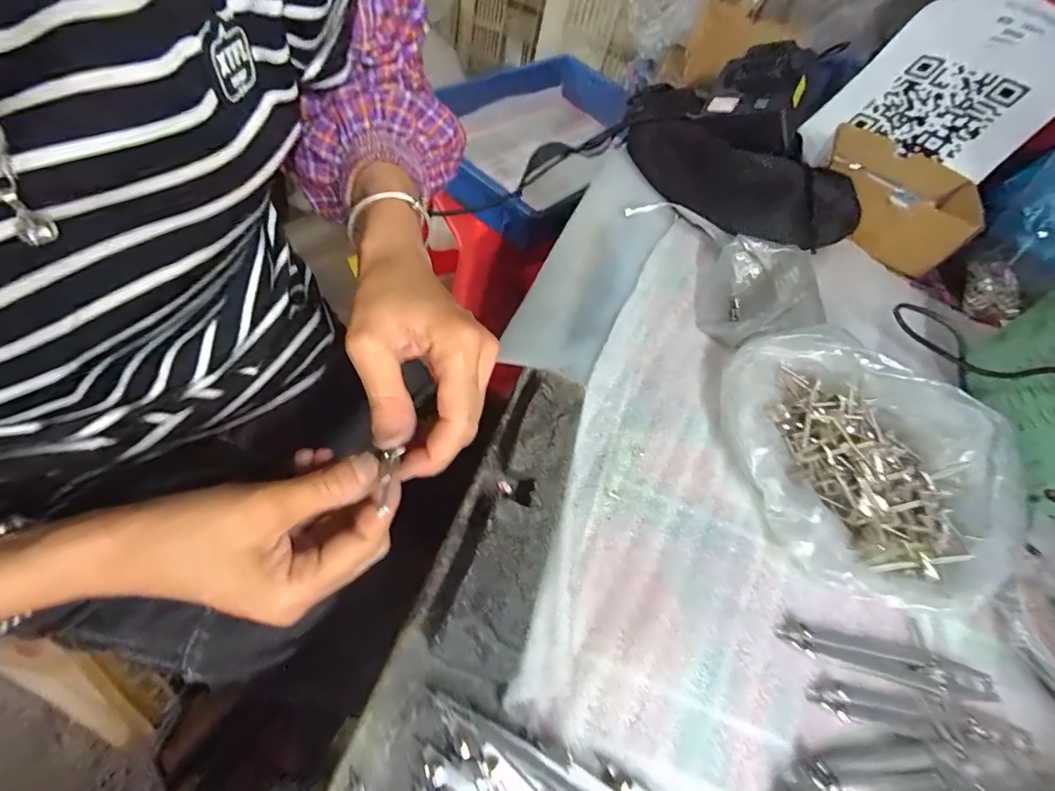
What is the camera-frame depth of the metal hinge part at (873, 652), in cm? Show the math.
Edge pixels: (775, 632), (994, 688)
Physical size parallel to the image plane ≈ 13.0 cm
Size in the image = √((994 - 775)² + (688 - 632)²) = 226 px
Focal length ≈ 470 px
Depth = focal length × physical size / size in the image = 470 × 13.0 / 226 = 27.0 cm
